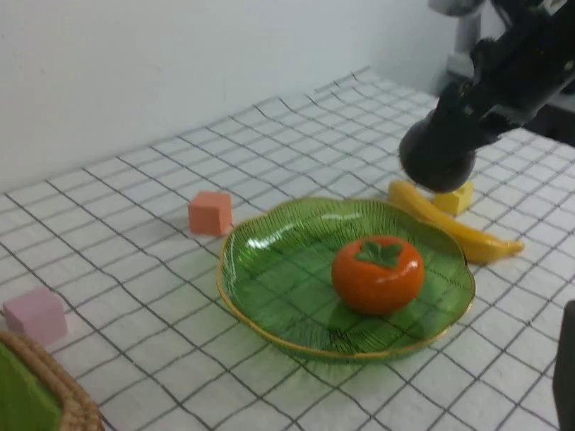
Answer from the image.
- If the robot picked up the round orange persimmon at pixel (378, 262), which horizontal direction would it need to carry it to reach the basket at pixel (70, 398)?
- left
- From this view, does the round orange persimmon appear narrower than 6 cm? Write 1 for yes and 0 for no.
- 0
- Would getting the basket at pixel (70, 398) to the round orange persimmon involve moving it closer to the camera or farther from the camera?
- farther
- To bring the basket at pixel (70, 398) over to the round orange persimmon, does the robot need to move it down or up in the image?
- up
